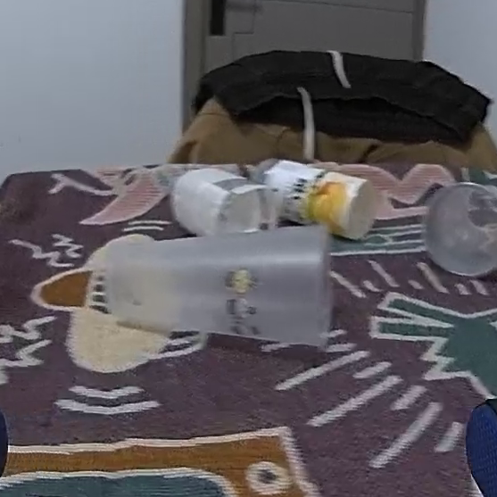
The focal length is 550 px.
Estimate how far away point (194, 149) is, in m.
0.870
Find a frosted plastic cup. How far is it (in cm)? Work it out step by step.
Position in the image: (236, 283)
Edge pixels: (215, 237), (218, 332)
Apparent size = √((218 − 215)² + (332 − 237)²) = 95 px
True size ≈ 6.4 cm
Depth = focal length × true size ÷ apparent size = 550 × 6.4 ÷ 95 = 37.1 cm
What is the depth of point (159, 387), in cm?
33.1
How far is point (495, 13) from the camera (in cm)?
145.9
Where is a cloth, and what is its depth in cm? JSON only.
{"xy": [409, 102], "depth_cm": 86.7}
